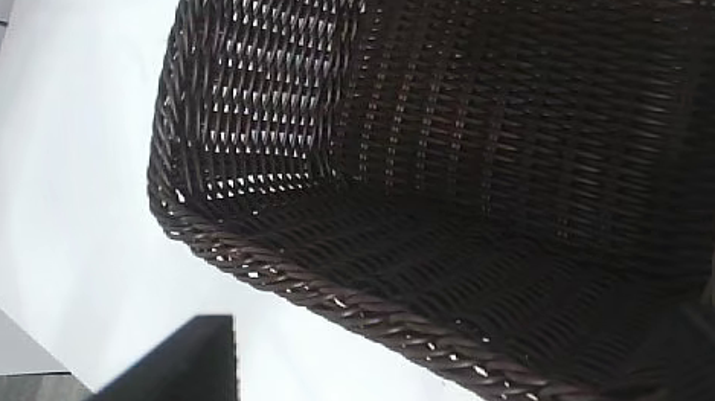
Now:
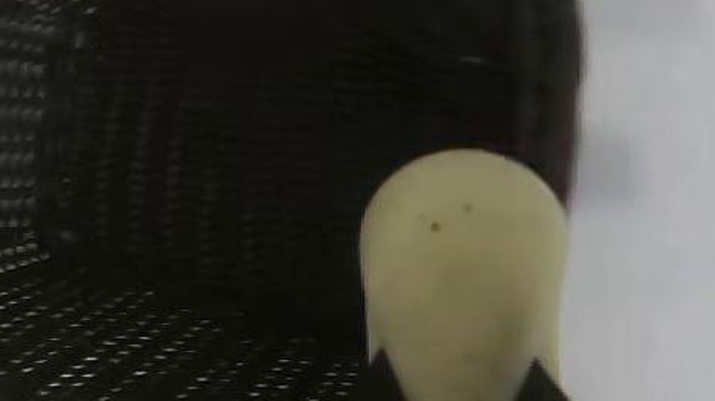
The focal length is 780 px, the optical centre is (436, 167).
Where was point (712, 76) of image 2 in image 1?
out of view
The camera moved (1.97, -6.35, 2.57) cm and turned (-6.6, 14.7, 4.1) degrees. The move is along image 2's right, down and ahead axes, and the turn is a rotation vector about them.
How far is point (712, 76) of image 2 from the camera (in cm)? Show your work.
Match in image 1: out of view, so can't triangulate
Estimated depth ~ 28.5 cm
